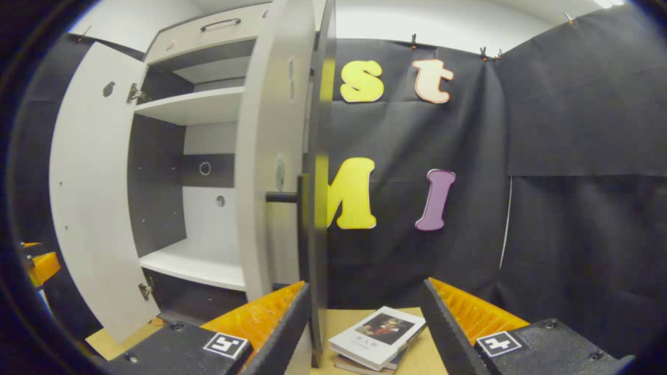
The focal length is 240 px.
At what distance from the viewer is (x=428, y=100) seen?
849mm

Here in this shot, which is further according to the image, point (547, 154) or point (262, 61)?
point (547, 154)

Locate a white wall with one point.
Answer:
[448,16]

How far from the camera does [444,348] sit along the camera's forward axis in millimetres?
78

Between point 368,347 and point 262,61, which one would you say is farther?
point 368,347

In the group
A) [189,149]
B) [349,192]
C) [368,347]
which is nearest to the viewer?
[368,347]

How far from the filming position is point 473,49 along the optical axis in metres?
0.816

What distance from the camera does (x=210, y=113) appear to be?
0.546 m

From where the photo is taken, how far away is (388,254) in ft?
2.986

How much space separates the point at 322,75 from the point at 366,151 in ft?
1.719

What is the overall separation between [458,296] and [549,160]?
0.874m

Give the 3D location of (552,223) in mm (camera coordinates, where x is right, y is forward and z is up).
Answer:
(792, 583, -144)

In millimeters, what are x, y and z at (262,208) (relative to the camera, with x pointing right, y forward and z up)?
(-56, 182, -18)

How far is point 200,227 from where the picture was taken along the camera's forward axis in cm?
69.4

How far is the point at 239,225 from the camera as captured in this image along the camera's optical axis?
0.542 feet

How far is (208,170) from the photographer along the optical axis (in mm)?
678

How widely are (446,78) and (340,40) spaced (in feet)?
1.672

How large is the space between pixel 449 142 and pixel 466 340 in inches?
36.55
